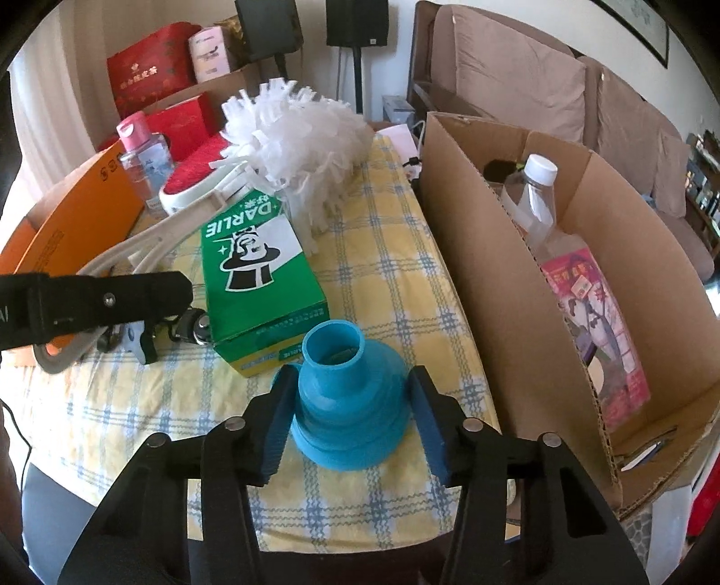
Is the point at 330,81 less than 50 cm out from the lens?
nope

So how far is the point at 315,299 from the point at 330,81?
101.7 cm

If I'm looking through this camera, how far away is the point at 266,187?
14.4 cm

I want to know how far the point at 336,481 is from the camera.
10.8 cm

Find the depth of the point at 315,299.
12.0 cm

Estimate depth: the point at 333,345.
10.2 cm

